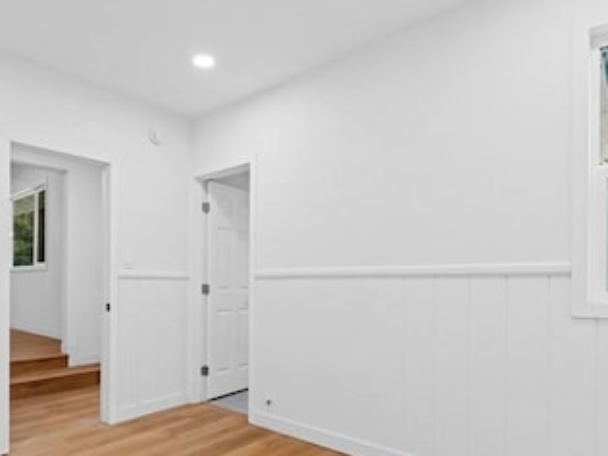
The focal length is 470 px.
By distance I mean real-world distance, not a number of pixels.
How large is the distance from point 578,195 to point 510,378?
92 cm

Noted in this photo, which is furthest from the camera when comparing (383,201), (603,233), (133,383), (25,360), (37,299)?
(37,299)

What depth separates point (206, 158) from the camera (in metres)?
4.12

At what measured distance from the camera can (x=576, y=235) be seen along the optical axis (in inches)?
89.3

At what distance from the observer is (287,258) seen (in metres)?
3.45

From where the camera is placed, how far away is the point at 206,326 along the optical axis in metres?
4.12

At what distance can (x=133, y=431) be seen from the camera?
126 inches

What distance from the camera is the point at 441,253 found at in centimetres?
269

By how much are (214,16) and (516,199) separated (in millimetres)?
1905

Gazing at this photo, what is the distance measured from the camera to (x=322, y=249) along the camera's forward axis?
324 centimetres

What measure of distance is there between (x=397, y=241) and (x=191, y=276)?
79.0 inches

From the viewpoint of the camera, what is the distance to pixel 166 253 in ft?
12.9

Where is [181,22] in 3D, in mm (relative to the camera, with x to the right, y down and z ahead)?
(-726, -1173, 2789)

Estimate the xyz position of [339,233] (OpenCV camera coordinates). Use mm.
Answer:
(214, 55, 3157)

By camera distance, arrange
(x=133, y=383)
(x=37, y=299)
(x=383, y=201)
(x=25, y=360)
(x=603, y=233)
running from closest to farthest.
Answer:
(x=603, y=233) < (x=383, y=201) < (x=133, y=383) < (x=25, y=360) < (x=37, y=299)

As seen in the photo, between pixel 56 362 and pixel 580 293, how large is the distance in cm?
485

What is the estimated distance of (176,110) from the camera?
4088mm

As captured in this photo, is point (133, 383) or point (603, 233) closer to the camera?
point (603, 233)

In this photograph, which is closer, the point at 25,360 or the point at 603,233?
the point at 603,233

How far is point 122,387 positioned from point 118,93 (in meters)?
2.30

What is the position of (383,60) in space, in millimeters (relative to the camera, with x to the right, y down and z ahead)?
(465, -1007, 3059)

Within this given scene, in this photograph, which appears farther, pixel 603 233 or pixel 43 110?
pixel 43 110

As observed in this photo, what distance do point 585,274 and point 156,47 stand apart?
2714 mm
